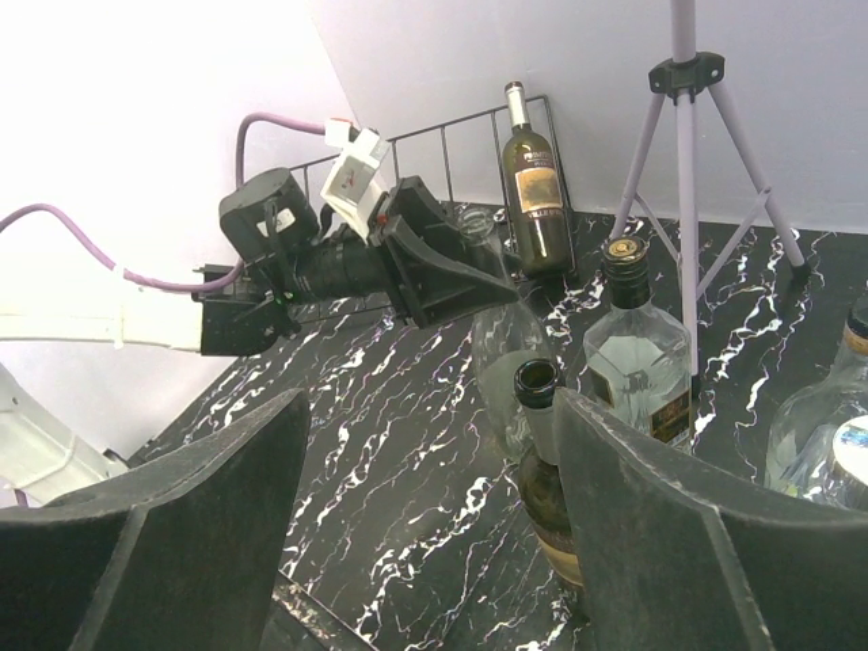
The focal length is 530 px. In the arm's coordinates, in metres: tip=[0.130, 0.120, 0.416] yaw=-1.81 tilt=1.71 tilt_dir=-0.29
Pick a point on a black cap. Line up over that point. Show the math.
Black cap: pixel (537, 376)
Where the gripper would land: below the image
Gap right in the image ≈ 0.021 m
Gap up in the image ≈ 0.109 m
Image right, in the arm's axes = (cos(yaw), sin(yaw)) = (cos(-1.81), sin(-1.81)) = (-0.237, -0.972)
Image up, in the arm's axes = (-sin(yaw), cos(yaw)) = (0.972, -0.237)
Move = gap right · image right + gap up · image up = 0.021 · (-0.237, -0.972) + 0.109 · (0.972, -0.237) = (0.101, -0.046) m
Target = tip + move = (0.130, 0.120) + (0.101, -0.046) = (0.231, 0.074) m
Distance to move = √(0.101² + (-0.046)²) = 0.111 m
Lined up already (within 0.02 m)? 0.111 ≥ 0.02, so no
